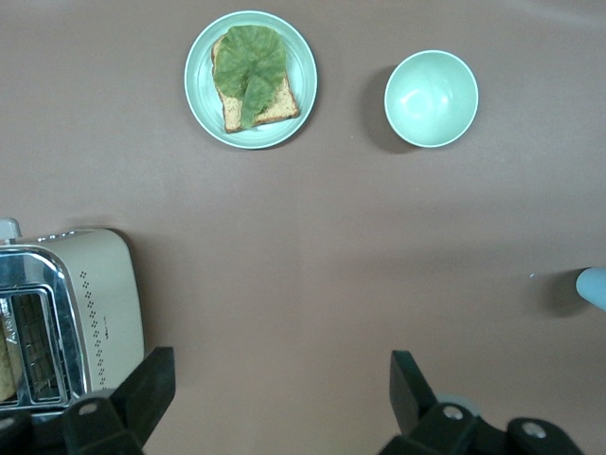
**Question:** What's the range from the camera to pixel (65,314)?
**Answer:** 17.2in or so.

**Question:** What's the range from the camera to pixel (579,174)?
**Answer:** 23.2in or so.

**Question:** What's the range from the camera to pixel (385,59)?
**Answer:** 22.2in or so.

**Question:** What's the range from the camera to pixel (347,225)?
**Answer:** 23.6in or so.

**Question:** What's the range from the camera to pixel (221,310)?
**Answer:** 24.4in or so.

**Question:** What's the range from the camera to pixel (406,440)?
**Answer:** 3.4in or so.

